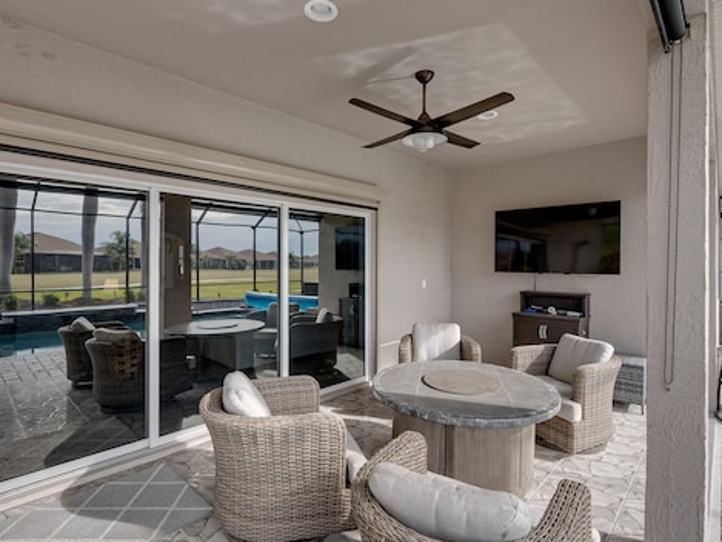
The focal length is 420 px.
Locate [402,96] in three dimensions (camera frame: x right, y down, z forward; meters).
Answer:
(0.38, -1.59, 3.86)

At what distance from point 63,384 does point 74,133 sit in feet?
5.94

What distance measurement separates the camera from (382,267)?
5459mm

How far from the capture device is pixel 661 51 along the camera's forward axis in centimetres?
193

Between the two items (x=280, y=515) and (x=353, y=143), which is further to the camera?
(x=353, y=143)

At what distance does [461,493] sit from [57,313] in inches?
120

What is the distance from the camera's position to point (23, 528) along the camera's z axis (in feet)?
8.19

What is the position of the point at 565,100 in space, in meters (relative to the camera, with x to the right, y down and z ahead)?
(1.91, -1.59, 3.94)

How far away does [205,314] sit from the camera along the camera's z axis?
3.97 m

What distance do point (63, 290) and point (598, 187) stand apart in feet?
19.0

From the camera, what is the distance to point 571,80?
11.6 feet

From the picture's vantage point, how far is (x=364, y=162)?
5224 mm

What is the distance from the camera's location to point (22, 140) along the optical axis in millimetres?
2661

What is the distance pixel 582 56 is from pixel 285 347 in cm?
365

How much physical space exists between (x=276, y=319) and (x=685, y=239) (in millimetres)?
3554

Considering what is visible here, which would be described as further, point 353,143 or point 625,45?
point 353,143

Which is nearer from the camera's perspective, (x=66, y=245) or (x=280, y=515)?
(x=280, y=515)

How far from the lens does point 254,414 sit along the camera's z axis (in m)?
2.39

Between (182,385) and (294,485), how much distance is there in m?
1.98

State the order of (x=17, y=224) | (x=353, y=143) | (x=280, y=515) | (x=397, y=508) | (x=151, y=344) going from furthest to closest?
(x=353, y=143) > (x=151, y=344) > (x=17, y=224) > (x=280, y=515) > (x=397, y=508)

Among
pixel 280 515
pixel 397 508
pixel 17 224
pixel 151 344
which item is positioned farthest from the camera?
pixel 151 344

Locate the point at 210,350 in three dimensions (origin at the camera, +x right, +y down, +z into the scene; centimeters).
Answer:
(-144, 76, 406)

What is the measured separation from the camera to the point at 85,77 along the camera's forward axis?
9.83 feet
